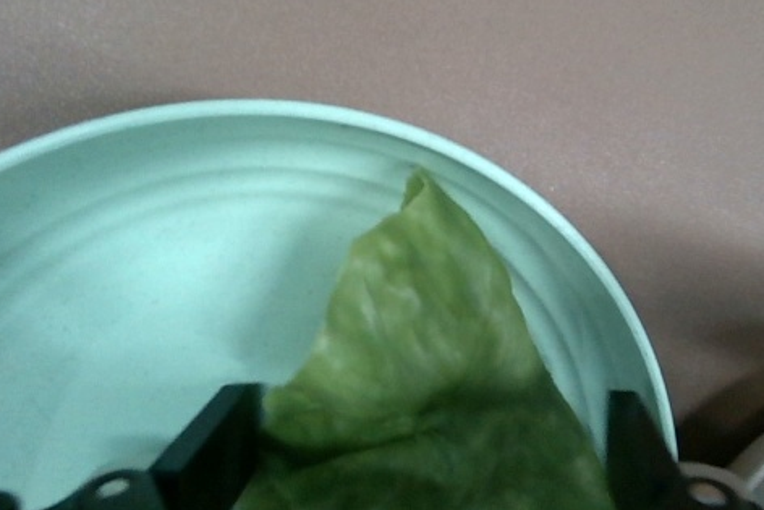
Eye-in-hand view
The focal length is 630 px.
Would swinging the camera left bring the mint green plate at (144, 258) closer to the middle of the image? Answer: yes
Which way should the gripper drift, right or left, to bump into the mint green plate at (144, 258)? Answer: left
